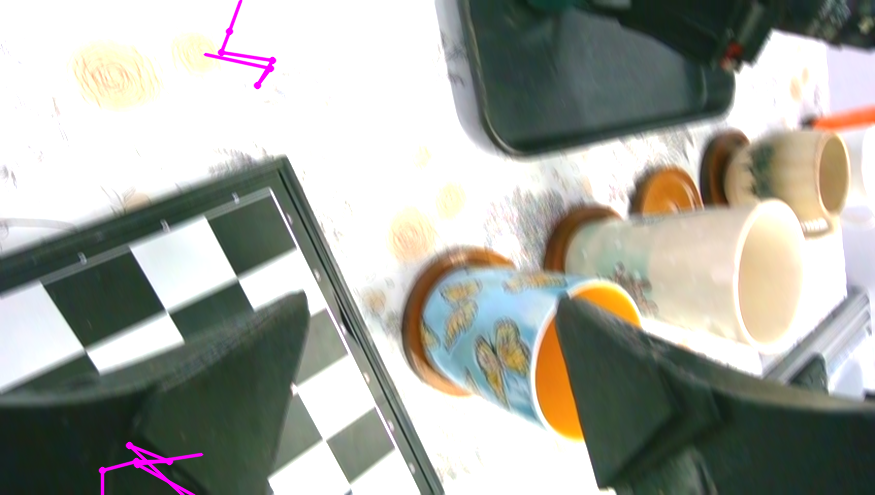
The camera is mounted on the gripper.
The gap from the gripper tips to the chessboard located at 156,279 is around 150 millimetres.
